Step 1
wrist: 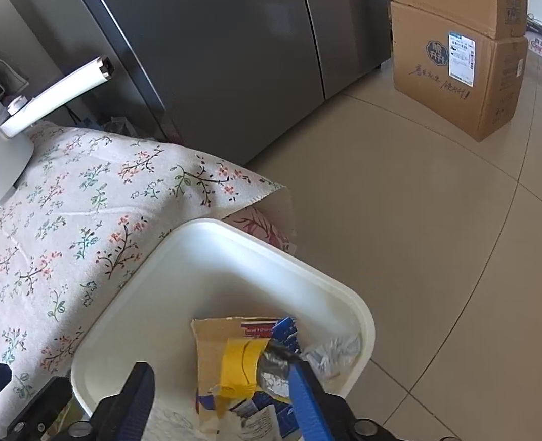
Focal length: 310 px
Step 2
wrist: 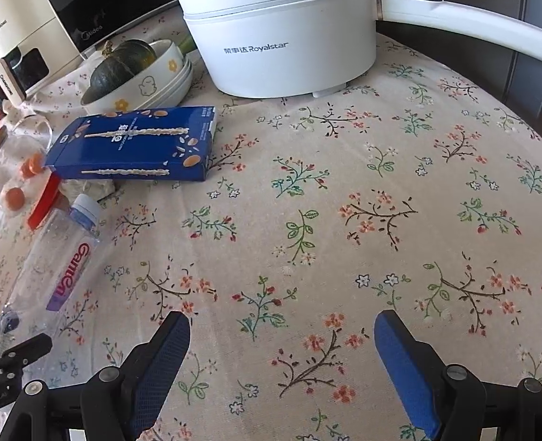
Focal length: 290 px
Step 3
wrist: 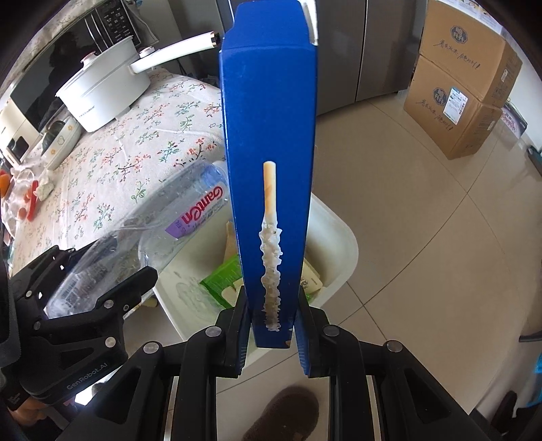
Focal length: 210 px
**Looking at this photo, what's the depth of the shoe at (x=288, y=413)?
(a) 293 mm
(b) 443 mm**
(a) 293 mm

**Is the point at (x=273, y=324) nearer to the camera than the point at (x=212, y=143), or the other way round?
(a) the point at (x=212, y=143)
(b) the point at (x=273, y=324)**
(b) the point at (x=273, y=324)

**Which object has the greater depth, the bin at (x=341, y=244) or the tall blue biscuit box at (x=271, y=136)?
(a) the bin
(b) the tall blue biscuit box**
(a) the bin

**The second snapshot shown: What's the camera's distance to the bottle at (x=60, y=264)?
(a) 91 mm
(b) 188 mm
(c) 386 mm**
(b) 188 mm

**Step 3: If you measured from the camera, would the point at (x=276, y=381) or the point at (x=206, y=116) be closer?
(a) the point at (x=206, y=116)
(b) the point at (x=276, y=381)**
(a) the point at (x=206, y=116)

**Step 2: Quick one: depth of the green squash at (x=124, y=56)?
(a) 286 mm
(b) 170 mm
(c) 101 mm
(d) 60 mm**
(a) 286 mm

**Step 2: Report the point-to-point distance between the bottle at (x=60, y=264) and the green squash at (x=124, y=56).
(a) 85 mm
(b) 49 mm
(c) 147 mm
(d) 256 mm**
(d) 256 mm

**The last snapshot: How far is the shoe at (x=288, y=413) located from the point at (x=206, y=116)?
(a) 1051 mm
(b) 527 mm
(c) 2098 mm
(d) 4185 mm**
(b) 527 mm

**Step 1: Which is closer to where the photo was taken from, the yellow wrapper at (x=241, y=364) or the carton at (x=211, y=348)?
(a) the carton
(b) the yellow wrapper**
(b) the yellow wrapper

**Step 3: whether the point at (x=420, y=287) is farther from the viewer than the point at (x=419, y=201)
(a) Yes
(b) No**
(b) No

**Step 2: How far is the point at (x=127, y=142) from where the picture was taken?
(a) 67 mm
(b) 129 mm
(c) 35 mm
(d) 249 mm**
(d) 249 mm

